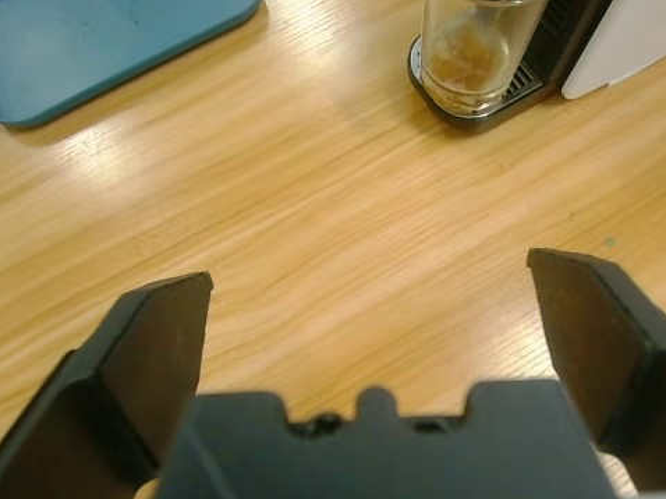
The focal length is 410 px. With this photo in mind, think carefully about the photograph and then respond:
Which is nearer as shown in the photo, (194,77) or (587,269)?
(587,269)

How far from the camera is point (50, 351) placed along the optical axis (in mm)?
282

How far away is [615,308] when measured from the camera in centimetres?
7.7

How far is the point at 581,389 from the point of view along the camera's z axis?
0.279 feet

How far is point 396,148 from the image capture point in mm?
319

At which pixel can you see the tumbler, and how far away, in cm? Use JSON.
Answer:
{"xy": [484, 20], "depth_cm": 23.2}

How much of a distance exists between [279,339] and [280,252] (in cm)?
6.1

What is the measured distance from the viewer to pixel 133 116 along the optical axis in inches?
13.57

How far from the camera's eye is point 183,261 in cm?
29.9

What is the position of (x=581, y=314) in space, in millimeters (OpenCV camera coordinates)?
(56, 14, 88)

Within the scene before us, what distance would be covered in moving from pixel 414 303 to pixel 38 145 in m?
0.307

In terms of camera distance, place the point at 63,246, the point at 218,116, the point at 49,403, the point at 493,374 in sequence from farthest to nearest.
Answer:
the point at 218,116 > the point at 63,246 > the point at 493,374 > the point at 49,403

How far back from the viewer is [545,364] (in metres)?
0.254

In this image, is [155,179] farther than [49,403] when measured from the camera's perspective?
Yes

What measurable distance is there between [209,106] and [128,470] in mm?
307

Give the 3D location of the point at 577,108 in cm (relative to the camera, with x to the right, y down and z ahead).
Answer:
(18.8, -10.8, 32.0)

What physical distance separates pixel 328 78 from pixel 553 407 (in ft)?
1.094

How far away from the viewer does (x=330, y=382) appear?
0.261 m
